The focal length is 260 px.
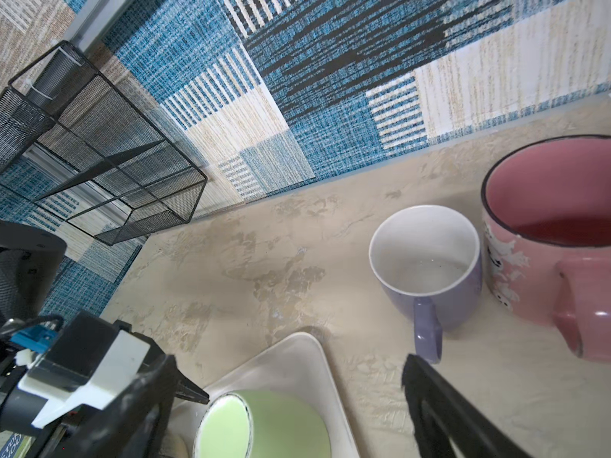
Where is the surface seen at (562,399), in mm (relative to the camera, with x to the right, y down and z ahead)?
(187, 117, 202)

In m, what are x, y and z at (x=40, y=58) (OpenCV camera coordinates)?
(-0.368, -0.222, 0.332)

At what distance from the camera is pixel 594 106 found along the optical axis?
325 mm

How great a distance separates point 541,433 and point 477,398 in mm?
38

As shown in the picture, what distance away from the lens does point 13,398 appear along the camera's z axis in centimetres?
16.4

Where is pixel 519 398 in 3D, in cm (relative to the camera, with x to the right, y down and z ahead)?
(16.5, 12.3, 21.2)

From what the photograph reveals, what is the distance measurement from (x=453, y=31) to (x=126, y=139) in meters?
0.627

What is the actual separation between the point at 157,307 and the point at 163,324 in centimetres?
5.8

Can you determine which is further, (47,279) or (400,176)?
(400,176)

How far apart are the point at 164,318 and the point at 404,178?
496mm

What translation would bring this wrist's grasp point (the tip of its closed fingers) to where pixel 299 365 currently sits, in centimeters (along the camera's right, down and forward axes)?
(-0.1, 10.0, 21.0)

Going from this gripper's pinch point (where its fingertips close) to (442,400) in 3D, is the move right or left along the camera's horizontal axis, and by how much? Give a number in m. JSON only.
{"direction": "right", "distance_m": 0.045}

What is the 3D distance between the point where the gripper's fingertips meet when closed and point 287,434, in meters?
0.155

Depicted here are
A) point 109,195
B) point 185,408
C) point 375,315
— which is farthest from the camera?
point 109,195

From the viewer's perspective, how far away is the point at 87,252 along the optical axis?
0.692m

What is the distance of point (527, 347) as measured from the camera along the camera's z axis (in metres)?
0.227

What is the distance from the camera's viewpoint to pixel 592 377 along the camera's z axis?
202 millimetres

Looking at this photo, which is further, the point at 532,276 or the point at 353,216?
the point at 353,216

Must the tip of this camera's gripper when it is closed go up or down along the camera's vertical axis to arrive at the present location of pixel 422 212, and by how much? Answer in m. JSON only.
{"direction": "up", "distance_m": 0.064}

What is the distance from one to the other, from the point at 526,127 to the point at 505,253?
261 millimetres

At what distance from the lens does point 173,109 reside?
1.572 feet

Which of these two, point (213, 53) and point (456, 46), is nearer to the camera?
point (456, 46)

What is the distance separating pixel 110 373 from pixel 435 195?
0.377 metres

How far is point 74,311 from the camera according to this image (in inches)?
25.45

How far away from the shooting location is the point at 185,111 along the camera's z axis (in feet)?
1.572

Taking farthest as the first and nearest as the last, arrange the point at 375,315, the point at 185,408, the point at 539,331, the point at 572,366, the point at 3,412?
the point at 185,408 → the point at 375,315 → the point at 539,331 → the point at 572,366 → the point at 3,412

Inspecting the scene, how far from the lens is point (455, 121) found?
0.413 meters
